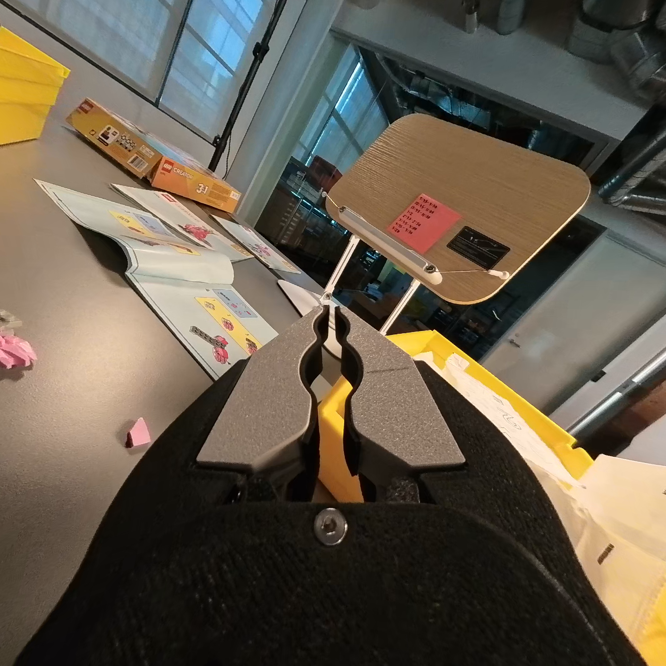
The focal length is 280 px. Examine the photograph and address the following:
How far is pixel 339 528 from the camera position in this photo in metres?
0.05

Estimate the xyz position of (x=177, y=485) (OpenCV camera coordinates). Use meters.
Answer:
(-0.034, 0.033, 0.060)

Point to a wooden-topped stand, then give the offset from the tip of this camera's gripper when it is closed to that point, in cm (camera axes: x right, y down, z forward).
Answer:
(468,202), offset (19.7, -17.7, 25.3)

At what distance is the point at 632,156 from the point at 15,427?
3578mm

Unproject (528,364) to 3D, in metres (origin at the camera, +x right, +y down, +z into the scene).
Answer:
(2.408, 0.390, 3.436)

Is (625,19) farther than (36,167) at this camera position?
Yes

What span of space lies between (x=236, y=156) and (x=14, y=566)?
404.5 cm

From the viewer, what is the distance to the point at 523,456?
189mm

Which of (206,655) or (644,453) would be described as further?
(644,453)

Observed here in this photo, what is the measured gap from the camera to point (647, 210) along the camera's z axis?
257.0 cm

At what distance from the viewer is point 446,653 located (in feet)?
0.12

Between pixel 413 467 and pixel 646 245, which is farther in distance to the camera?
pixel 646 245

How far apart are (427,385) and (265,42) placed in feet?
4.03

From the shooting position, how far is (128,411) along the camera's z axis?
0.16 m

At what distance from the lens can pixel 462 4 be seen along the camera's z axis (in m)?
2.17

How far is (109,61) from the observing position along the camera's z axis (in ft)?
7.27

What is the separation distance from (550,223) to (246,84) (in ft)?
3.44

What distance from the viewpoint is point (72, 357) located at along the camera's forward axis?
16.3cm
